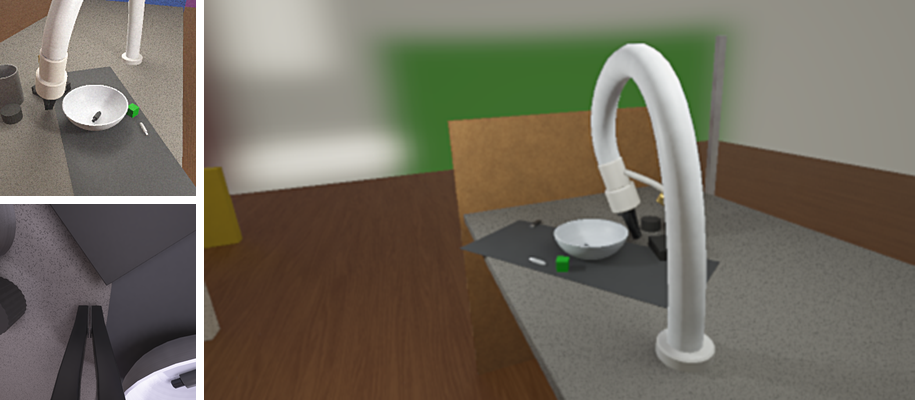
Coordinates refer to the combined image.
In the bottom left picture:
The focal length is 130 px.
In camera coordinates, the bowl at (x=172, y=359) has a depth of 9.6cm.
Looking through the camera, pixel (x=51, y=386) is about 22.6cm away.
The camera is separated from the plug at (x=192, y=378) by 15.9cm.
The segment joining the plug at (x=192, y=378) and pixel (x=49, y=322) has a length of 18.4cm.
